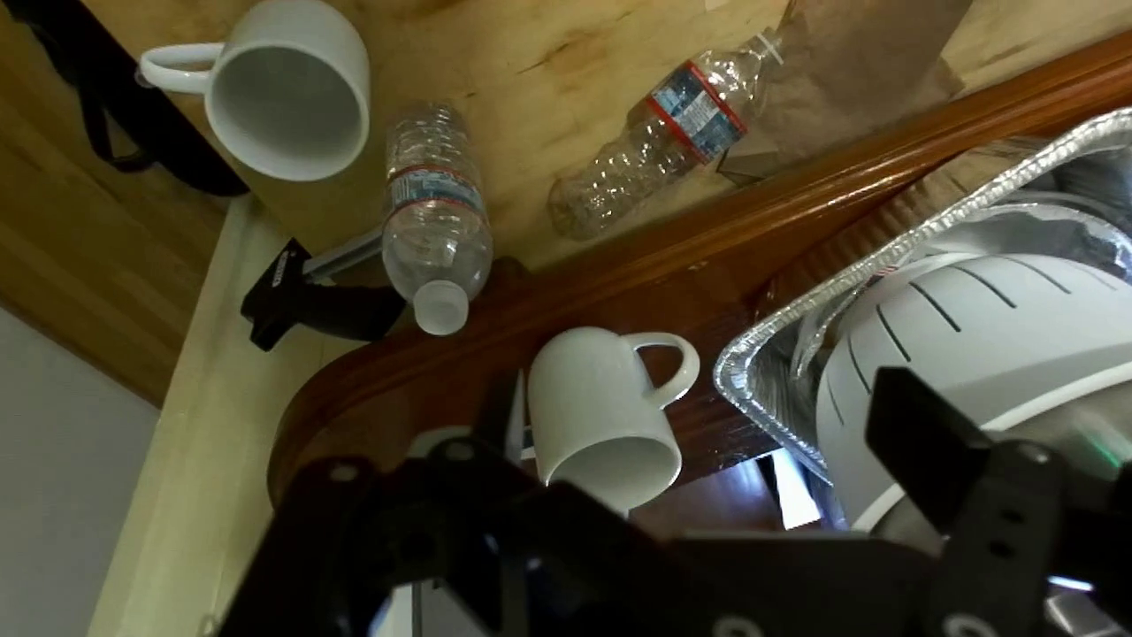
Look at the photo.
**Question:** With a close-up lens at one fixed working distance, which of the white cap @ 442,297 or the bottle @ 685,120 would take less scanning to image completely?
**Answer:** the white cap

**Question:** Claim one: the bottle @ 685,120 sits left of the mug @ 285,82. Claim two: the bottle @ 685,120 sits right of the mug. Which claim is false, the second claim or the first claim?
**Answer:** the first claim

**Question:** If the bottle @ 685,120 stays put and the mug is nudged so they separate, which way is the mug nudged, left or right, as the camera sees it?
**Answer:** left

**Question:** Scanning the photo bottom row first and moving up, which gets encountered later, the mug or the white cap @ 442,297?
**Answer:** the mug

**Question:** Would making a life-size cutout of the white cap @ 442,297 as large as the bottle @ 685,120 really is require scaling it down?
**Answer:** no

